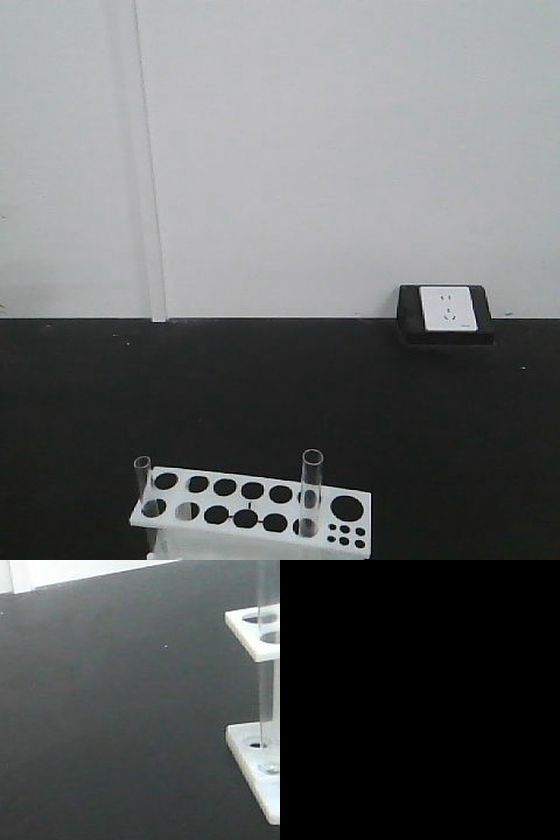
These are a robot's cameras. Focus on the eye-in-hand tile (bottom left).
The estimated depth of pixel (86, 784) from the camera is 41 cm.
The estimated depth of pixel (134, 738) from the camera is 46 cm.
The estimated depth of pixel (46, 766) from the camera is 44 cm.
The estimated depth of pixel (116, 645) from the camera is 63 cm.
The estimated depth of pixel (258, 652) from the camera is 37 cm.
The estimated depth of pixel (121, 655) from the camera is 61 cm.
